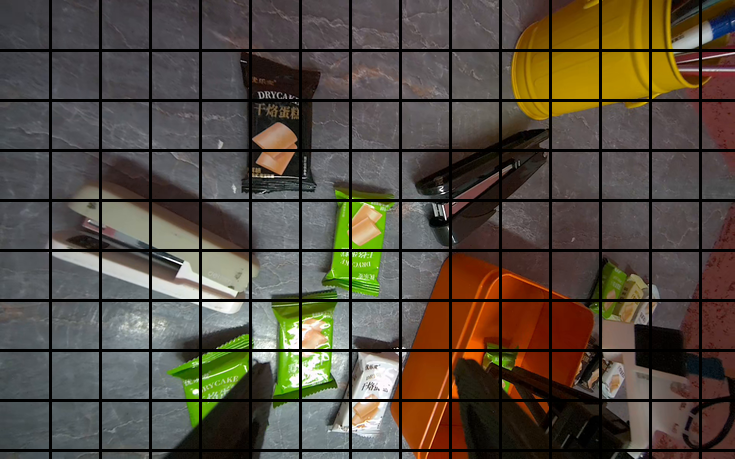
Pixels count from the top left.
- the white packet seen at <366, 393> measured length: 7.6 cm.
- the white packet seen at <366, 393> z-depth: 24.2 cm.
